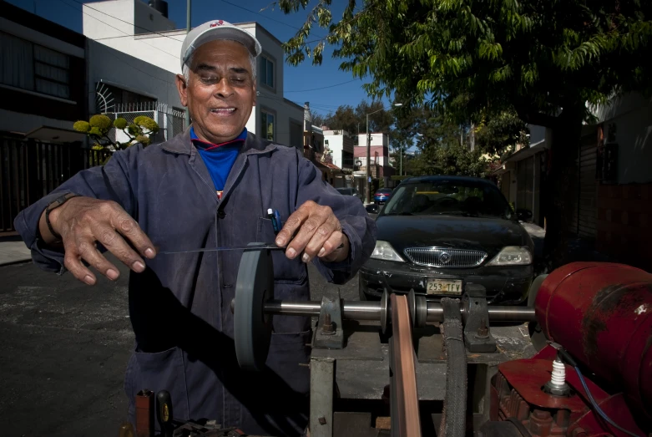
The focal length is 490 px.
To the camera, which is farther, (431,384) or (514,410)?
(431,384)

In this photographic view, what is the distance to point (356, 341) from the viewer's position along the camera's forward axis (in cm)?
132

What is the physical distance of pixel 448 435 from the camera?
954 millimetres

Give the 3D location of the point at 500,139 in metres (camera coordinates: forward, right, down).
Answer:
(24.53, 8.76, -3.94)

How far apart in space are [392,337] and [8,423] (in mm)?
3495

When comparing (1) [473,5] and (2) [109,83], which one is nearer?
(1) [473,5]

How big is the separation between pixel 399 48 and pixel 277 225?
18.6ft

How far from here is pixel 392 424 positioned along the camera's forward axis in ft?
3.42

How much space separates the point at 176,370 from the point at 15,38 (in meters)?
16.3

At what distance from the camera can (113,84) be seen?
1781 centimetres

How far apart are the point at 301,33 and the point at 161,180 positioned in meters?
7.09

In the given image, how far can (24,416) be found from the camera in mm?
3527

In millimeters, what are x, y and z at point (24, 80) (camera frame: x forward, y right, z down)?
(14688, -9054, -4138)

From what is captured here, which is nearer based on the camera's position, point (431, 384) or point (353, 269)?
point (353, 269)

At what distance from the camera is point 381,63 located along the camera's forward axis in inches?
270

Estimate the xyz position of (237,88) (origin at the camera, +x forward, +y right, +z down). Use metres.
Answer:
(1.83, -0.33, -0.49)

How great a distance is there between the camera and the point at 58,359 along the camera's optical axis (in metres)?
4.62

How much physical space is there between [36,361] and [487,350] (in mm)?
4713

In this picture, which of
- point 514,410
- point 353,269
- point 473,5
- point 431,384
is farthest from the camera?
point 473,5

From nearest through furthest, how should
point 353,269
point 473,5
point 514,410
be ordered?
point 514,410
point 353,269
point 473,5

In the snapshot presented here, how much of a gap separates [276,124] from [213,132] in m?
28.2

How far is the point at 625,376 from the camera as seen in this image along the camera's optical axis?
99cm

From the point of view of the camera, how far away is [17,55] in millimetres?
14469
